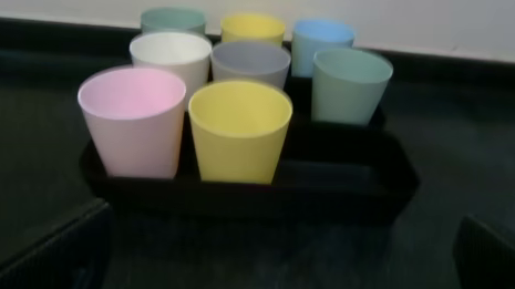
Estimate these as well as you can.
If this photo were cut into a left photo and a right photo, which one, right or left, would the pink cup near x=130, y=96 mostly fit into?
left
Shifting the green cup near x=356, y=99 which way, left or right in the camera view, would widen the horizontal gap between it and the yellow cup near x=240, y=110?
right
